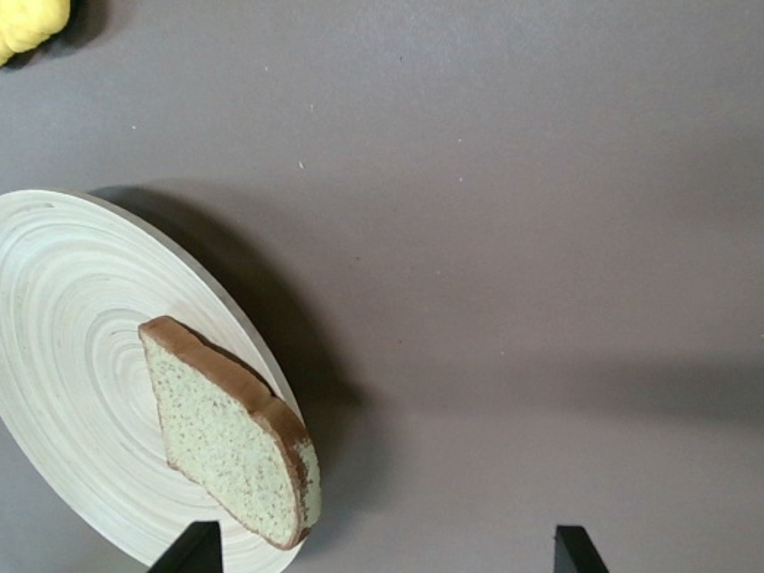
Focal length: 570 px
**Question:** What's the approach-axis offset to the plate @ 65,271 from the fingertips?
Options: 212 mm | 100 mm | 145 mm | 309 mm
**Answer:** 212 mm

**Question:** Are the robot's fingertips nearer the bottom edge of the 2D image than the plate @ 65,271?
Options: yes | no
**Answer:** yes

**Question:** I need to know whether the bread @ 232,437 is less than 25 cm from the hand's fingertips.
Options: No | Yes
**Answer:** Yes

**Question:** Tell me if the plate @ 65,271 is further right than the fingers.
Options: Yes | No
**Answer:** No

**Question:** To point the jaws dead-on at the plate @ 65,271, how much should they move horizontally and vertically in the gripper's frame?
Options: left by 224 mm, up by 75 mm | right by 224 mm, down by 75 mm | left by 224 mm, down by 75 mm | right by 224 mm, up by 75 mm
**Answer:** left by 224 mm, up by 75 mm

